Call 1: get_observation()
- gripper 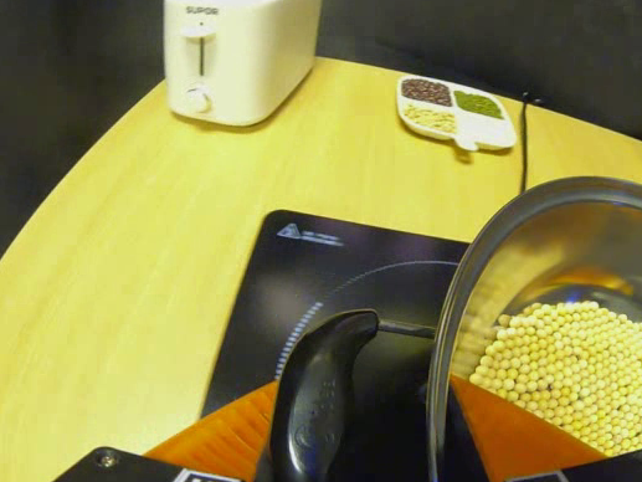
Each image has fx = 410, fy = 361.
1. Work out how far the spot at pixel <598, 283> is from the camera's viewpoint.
about 0.20 meters
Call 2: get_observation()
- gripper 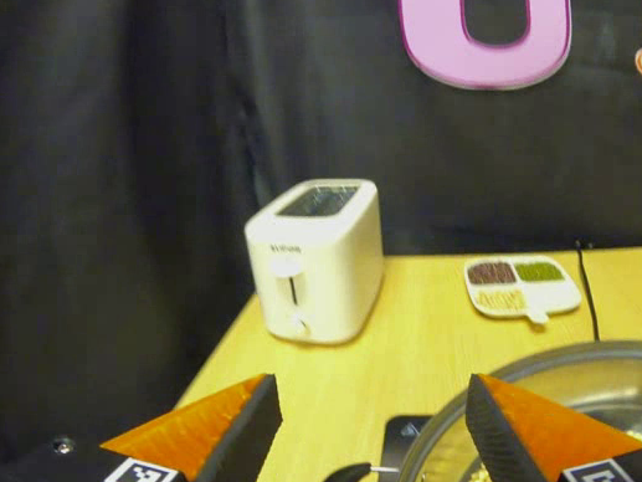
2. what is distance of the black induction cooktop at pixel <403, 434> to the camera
about 0.27 meters
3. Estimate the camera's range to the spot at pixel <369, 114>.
about 0.62 meters
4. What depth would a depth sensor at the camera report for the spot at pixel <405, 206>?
about 0.68 meters
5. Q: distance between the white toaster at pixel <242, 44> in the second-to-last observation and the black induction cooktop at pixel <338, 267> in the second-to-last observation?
about 0.24 meters
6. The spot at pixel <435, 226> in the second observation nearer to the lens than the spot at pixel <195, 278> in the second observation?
no
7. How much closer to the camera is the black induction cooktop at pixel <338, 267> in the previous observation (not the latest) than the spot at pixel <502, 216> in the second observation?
0.38 meters
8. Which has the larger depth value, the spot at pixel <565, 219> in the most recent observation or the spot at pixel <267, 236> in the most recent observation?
the spot at pixel <565, 219> in the most recent observation
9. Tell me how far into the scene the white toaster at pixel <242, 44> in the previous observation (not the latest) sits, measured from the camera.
about 0.31 meters
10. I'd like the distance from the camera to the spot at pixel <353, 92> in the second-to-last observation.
about 0.48 meters
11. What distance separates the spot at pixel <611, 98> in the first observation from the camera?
about 0.49 meters
